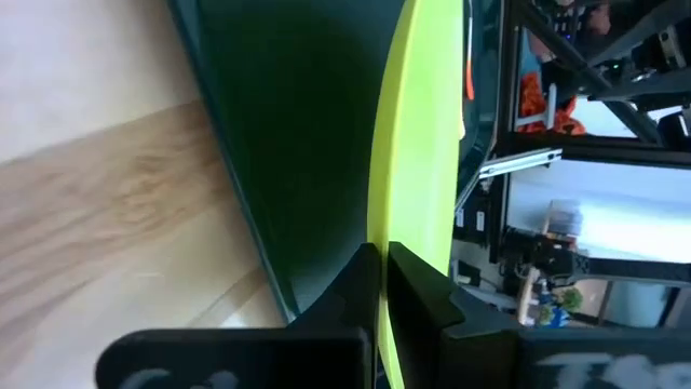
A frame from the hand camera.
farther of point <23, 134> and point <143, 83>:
point <143, 83>
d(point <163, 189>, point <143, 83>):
0.040 meters
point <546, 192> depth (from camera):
3.952 meters
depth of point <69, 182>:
0.114 meters
